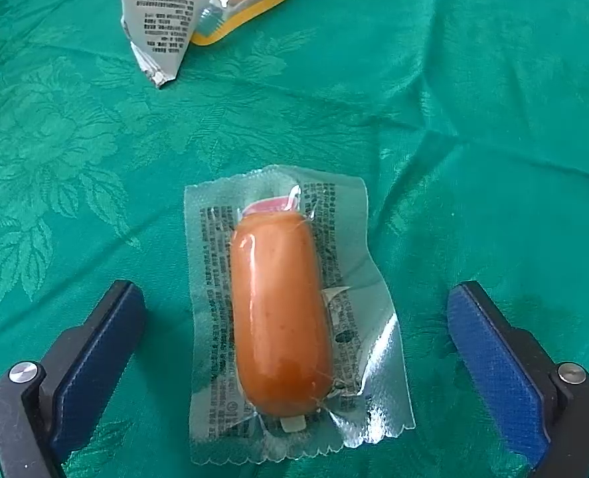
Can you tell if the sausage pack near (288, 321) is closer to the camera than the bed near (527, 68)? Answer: yes
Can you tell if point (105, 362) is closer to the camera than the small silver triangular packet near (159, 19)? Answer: yes
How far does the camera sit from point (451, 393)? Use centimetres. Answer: The camera is 10.5 cm from point (451, 393).
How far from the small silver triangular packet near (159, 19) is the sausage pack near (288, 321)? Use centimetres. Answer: My estimate is 14.7 cm.
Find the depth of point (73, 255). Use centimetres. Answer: 12.7 cm from the camera.
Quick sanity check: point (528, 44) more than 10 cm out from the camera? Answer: yes
